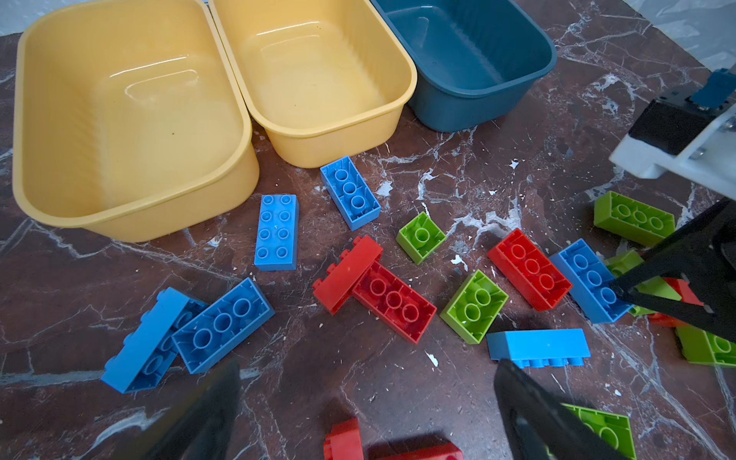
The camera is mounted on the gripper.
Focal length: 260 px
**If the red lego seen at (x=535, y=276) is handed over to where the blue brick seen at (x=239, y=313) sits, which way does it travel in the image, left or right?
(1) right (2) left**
(2) left

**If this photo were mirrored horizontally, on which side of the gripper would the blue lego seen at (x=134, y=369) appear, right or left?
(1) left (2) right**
(2) right

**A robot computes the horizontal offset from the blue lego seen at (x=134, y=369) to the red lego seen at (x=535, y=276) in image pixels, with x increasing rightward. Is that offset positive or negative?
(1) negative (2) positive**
(2) positive

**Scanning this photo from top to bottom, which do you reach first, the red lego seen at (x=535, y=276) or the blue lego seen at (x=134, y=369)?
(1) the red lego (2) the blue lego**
(1) the red lego

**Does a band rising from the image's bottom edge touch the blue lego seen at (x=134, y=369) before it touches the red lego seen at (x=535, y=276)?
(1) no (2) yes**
(2) yes

